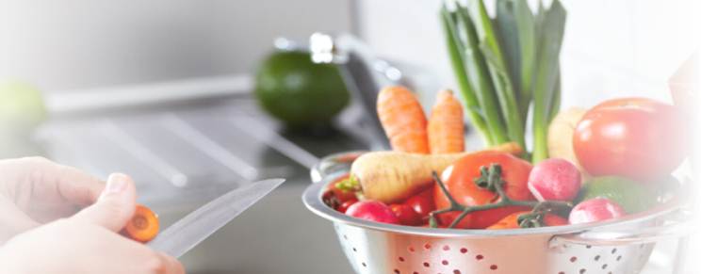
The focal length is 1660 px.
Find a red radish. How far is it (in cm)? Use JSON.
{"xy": [555, 180], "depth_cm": 113.7}
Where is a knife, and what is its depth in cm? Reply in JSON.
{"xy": [210, 217], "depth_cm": 113.0}
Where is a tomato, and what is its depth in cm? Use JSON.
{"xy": [631, 138], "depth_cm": 114.8}
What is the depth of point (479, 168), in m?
1.18
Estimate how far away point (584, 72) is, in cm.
152.9
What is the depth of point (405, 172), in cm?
122.8
